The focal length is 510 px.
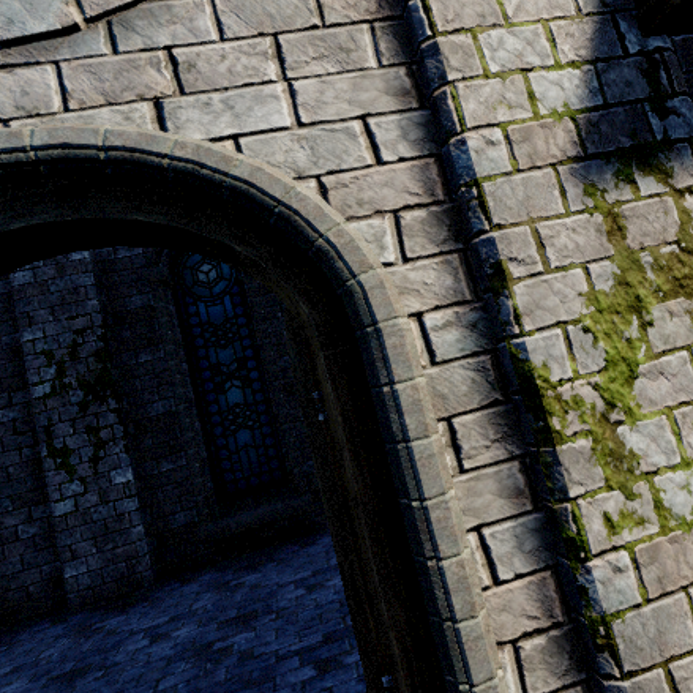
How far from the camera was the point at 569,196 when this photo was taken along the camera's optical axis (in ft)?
5.79

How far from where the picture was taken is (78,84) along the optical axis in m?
1.69

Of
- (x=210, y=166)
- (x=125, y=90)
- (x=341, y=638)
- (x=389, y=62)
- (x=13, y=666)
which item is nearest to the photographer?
(x=210, y=166)

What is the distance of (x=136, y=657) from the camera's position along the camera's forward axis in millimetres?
4676

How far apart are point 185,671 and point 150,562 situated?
8.93 feet

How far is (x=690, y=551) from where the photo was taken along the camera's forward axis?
1691 mm

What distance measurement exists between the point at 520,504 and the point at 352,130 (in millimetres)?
1447

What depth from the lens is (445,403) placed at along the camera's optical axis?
1748 millimetres

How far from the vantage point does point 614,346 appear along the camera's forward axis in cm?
173

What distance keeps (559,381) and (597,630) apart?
796 millimetres

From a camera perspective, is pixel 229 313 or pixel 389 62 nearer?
pixel 389 62

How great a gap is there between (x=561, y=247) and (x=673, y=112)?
741 mm

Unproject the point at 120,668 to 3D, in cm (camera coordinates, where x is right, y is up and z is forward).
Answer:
(-193, -275, 454)

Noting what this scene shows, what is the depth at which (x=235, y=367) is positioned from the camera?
25.0 ft

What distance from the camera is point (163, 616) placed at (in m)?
5.49

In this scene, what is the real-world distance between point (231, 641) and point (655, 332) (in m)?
4.27

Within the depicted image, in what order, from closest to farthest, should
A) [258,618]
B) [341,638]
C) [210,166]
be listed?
[210,166], [341,638], [258,618]

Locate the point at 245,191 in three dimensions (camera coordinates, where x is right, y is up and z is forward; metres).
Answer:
(-0.33, 0.51, 1.63)

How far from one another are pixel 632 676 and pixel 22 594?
287 inches

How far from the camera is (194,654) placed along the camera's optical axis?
14.5 feet

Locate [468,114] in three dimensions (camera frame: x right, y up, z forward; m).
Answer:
(0.43, 0.83, 1.75)

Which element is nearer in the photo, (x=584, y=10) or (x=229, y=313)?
(x=584, y=10)

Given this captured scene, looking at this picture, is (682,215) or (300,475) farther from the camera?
(300,475)
